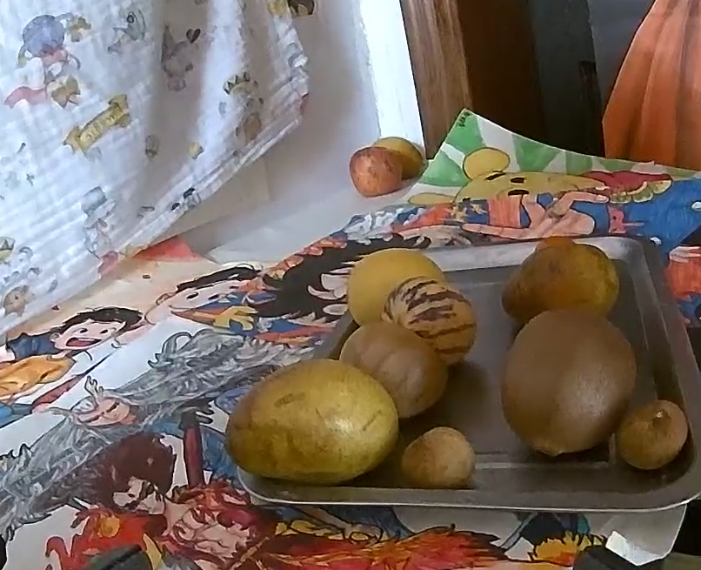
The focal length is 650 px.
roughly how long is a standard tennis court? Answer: About 23.8 m (78 ft)
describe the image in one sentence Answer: Assorted fruit sits on and around a metal tray on a surface covered with colorful cartoon drawings, with a white printed cloth hanging at the upper left.
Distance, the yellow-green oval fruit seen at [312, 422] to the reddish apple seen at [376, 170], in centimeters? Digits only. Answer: 55.0
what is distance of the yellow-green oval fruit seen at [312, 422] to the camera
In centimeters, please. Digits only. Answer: 24.9
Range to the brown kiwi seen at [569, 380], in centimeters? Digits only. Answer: 24.4
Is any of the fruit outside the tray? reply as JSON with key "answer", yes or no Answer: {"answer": "yes"}
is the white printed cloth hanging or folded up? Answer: It's hanging down.
